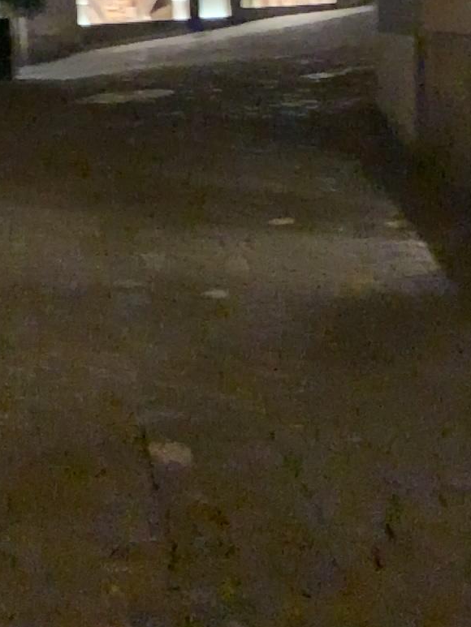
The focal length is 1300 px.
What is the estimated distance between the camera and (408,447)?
10.4ft

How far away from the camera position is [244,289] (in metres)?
4.36

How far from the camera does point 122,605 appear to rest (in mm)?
2580

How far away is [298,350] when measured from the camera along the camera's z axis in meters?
3.81

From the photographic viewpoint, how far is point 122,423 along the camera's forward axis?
3390 mm

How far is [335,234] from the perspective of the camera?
4897mm
